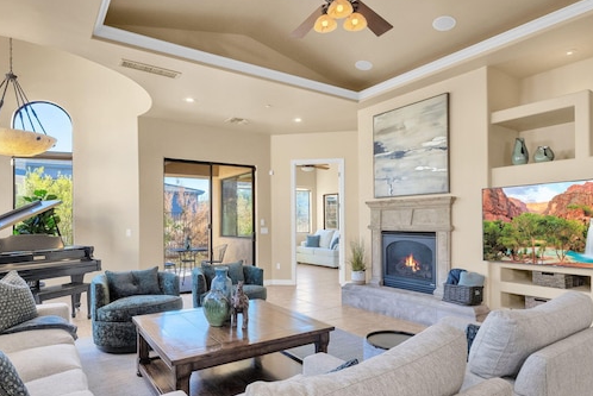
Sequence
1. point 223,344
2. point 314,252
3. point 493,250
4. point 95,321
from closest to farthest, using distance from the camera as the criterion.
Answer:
point 223,344 → point 95,321 → point 493,250 → point 314,252

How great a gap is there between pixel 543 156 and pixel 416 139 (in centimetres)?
153

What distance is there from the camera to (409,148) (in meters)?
5.24

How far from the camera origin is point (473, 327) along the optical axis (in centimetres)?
199

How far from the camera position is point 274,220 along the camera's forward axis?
7606 mm

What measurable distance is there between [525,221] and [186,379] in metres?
3.74

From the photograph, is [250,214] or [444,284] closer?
[444,284]

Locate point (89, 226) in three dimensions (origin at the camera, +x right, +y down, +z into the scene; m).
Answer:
(-3.64, 0.52, 6.56)

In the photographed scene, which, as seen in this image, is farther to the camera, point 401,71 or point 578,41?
point 401,71

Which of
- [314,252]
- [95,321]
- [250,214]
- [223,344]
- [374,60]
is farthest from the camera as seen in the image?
[314,252]

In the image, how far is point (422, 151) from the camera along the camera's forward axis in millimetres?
5069

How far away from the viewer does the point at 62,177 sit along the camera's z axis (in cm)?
657

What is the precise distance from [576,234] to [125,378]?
438 cm

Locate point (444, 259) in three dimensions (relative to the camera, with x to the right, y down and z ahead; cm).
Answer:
(190, 80, 470)

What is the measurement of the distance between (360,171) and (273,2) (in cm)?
279

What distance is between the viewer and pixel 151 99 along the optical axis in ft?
17.8

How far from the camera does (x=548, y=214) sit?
12.6ft

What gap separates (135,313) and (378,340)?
2.42 meters

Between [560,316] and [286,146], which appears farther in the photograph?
[286,146]

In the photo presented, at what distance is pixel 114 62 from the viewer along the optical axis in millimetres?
4179

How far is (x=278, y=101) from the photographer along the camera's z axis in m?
5.58

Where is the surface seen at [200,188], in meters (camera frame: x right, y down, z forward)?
(-1.81, -0.17, 7.07)

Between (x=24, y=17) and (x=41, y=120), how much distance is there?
12.5ft
